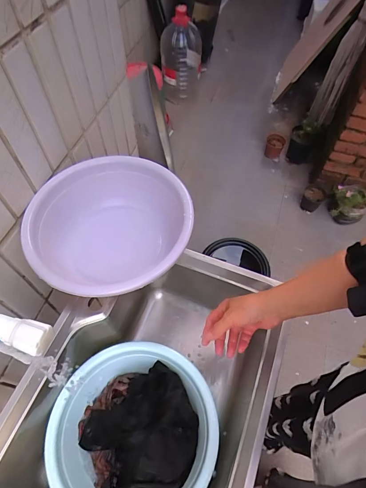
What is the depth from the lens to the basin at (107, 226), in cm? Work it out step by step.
Opposite edges: (20, 225), (192, 225)
Physical size across the line of sight: about 36.3 cm
Size in pixels = 192 - 20 = 172 px
Focal length: about 310 px
Depth = focal length * physical size / size in pixels = 310 * 36.3 / 172 = 65.4 cm
